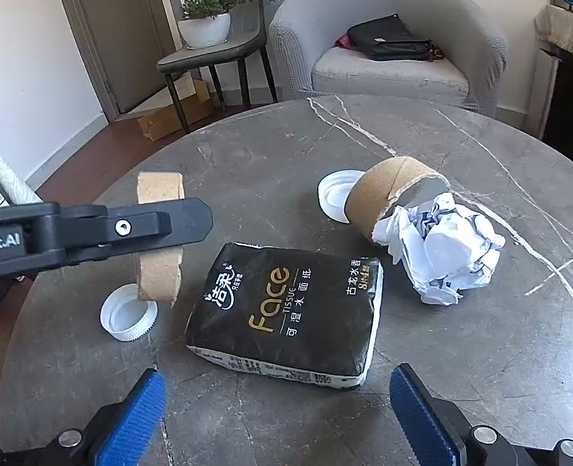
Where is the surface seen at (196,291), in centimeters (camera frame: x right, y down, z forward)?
(-4.7, 3.0, 16.8)

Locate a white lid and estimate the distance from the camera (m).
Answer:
(334,195), 0.202 m

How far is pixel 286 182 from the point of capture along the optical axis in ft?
0.747

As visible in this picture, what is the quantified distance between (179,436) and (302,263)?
3.59 inches

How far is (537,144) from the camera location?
0.246m

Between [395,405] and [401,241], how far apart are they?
68 mm

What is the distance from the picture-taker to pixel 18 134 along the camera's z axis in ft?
4.683

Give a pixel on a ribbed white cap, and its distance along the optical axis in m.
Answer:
(127, 317), 0.160 m

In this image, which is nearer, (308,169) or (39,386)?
(39,386)

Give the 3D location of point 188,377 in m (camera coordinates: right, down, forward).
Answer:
(-0.044, 0.063, 0.132)

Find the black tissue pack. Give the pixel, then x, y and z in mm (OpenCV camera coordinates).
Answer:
(286,317), at (0, 33, 126)

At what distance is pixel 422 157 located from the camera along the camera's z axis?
9.24 inches

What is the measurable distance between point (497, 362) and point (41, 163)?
2.282 metres

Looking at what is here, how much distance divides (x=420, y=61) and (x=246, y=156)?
0.999 m

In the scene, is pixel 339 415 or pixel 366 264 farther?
pixel 366 264

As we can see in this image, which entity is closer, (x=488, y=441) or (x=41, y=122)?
(x=488, y=441)

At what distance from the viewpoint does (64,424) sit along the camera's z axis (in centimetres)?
11.6

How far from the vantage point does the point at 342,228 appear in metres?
0.188

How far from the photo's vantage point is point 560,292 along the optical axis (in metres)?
0.134

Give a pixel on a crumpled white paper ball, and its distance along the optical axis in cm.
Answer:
(445, 255), 12.8 cm

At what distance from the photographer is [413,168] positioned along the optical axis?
0.151 metres
